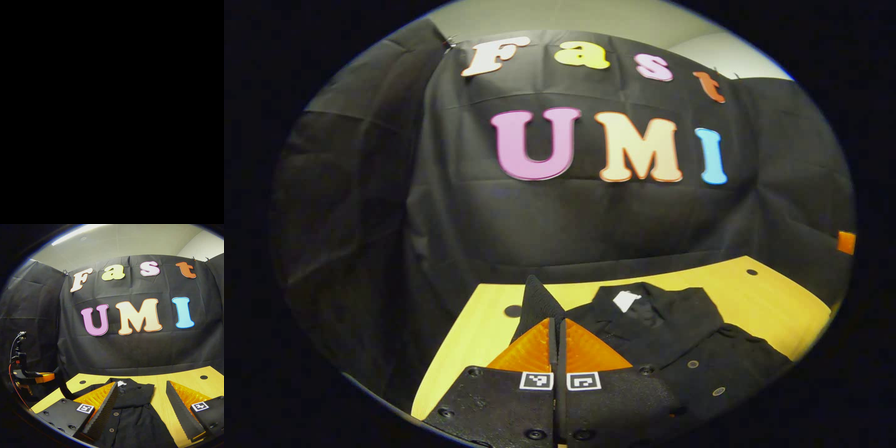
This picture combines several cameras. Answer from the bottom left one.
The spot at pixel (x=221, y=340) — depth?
About 54.5 centimeters.
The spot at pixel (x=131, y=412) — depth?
About 30.6 centimeters.
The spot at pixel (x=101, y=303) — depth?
About 88.0 centimeters.
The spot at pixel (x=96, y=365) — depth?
About 95.8 centimeters.
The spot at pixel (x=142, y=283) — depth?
About 77.0 centimeters.
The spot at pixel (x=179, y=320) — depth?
About 68.1 centimeters.
